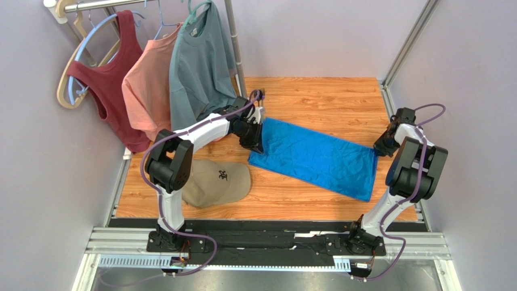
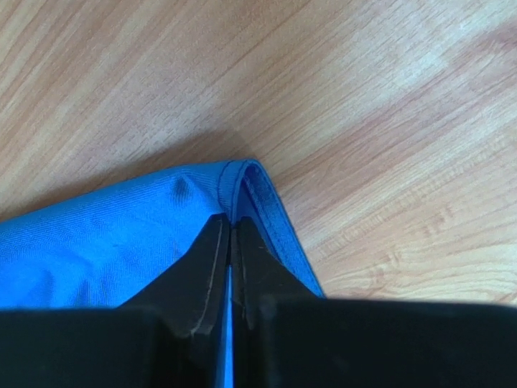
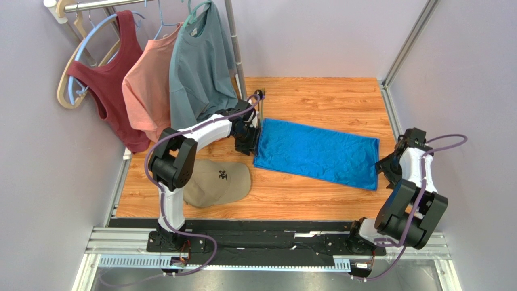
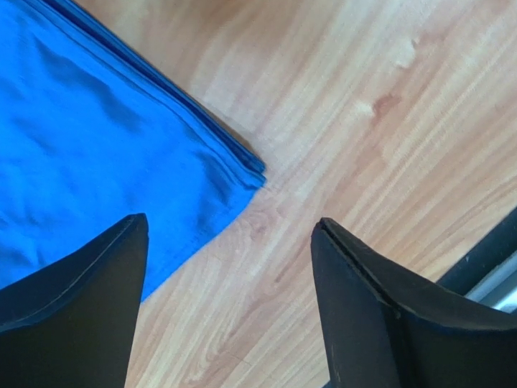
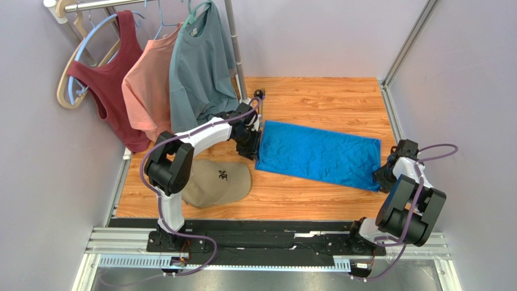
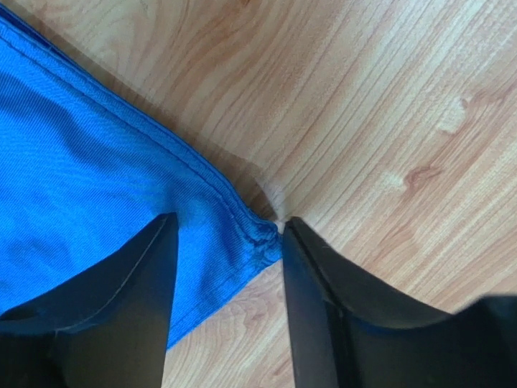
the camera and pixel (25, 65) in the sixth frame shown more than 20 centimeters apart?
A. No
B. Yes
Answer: A
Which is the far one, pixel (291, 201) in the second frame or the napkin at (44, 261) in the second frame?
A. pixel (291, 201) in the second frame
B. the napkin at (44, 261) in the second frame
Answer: B
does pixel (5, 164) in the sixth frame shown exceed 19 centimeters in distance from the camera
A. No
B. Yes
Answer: A
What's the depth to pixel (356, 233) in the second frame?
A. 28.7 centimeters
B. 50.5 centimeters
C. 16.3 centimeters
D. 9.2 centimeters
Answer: C
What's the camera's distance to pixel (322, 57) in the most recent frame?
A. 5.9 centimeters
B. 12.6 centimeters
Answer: B
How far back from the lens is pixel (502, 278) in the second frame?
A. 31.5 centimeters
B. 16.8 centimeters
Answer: B
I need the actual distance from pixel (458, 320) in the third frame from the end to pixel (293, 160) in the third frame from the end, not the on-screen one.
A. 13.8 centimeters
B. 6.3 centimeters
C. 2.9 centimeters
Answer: A
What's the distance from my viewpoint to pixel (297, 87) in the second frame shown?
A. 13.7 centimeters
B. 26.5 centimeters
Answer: A
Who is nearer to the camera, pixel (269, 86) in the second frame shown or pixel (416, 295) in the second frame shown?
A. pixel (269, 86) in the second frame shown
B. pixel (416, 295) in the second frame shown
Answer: A
